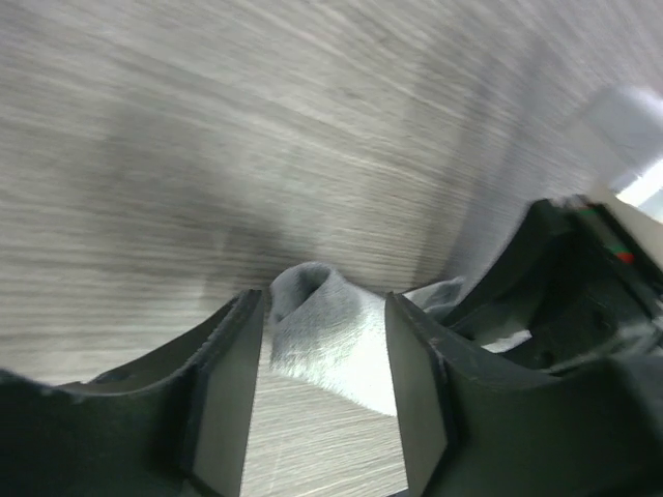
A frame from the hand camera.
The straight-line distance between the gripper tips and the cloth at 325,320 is three centimetres.
